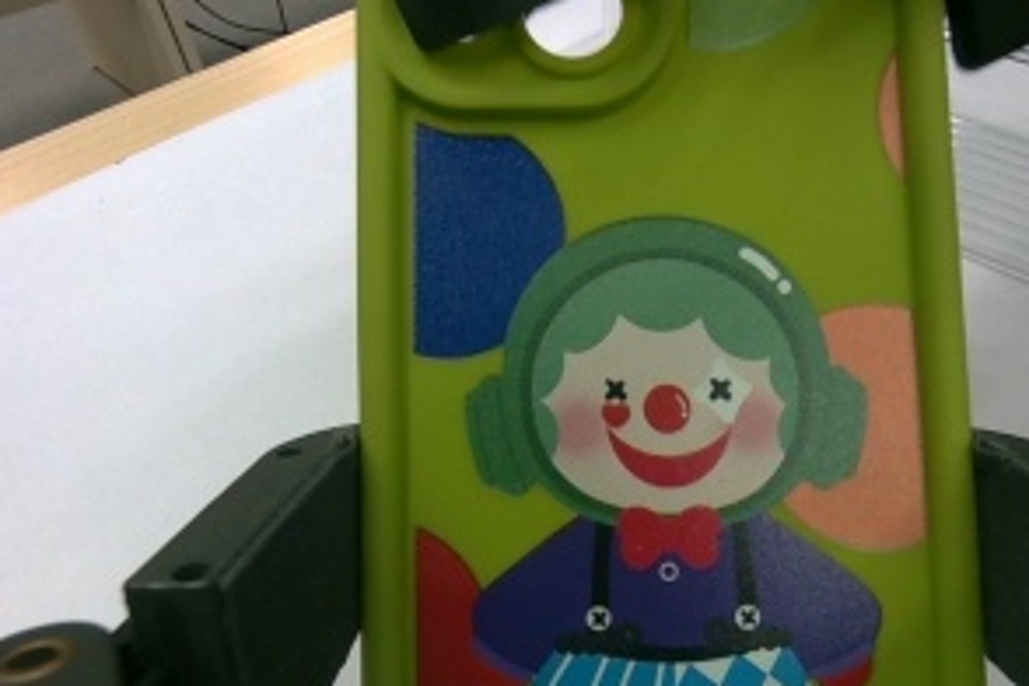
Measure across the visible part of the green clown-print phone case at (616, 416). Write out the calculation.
True size ~ 7.4 cm
Endpoints: (361, 419), (963, 413)
Apparent size = sqrt((963 - 361)**2 + (419 - 413)**2) = 602 px
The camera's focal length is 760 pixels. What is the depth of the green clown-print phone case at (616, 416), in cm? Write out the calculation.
Depth = focal length * true size / apparent size = 760 * 7.4 / 602 = 9.3 cm
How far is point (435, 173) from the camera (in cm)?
9.3
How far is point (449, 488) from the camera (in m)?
0.09
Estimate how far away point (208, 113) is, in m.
0.39
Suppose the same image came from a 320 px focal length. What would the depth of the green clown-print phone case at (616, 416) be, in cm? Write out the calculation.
Depth = focal length * true size / apparent size = 320 * 7.4 / 602 = 3.9 cm
